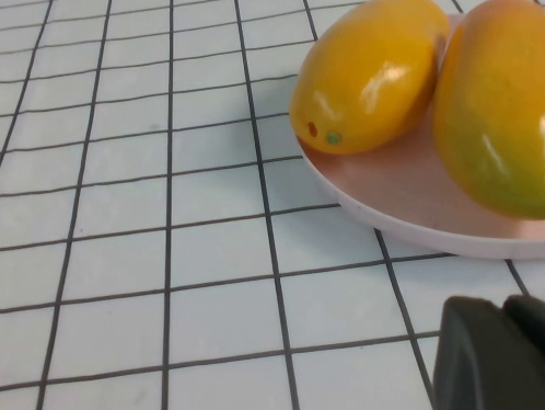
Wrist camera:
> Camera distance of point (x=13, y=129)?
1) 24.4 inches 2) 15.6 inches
2) 15.6 inches
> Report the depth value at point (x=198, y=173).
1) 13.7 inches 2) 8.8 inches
1) 13.7 inches
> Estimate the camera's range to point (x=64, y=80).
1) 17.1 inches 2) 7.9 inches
1) 17.1 inches
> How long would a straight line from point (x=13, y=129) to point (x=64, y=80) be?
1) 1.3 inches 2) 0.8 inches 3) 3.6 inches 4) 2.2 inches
4) 2.2 inches
